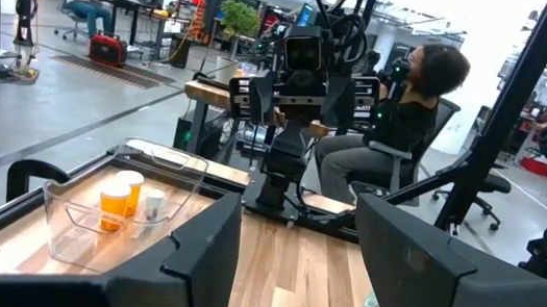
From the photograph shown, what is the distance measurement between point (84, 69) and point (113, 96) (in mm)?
1168

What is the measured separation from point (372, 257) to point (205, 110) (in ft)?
6.170

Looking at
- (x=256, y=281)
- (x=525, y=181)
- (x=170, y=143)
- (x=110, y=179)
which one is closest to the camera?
(x=256, y=281)

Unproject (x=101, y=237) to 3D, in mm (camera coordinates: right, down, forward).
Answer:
(-256, 126, 500)

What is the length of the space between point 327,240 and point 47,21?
6.179m

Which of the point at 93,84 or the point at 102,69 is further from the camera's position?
the point at 102,69

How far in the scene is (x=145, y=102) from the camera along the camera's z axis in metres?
4.097

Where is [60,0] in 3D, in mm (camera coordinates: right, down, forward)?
(-3345, -2410, 5244)

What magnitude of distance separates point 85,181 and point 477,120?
5340mm

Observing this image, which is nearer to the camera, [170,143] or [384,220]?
[384,220]

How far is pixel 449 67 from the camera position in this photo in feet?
5.286

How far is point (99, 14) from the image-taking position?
5000 millimetres

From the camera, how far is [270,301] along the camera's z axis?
509 millimetres

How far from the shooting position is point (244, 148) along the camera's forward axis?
2.837 metres

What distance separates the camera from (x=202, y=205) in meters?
0.705

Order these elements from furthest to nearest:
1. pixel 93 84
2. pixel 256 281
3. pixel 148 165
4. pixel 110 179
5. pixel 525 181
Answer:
pixel 525 181 > pixel 93 84 > pixel 148 165 > pixel 110 179 > pixel 256 281

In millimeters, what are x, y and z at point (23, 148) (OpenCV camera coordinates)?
(-1802, -37, 2409)

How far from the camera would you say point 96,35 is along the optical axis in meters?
4.950

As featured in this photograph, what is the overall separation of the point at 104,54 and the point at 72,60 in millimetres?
460

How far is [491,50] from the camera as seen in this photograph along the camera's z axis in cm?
446.8

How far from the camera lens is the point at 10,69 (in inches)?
140.25

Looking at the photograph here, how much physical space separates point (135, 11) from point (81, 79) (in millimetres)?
1507

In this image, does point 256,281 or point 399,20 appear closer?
point 256,281
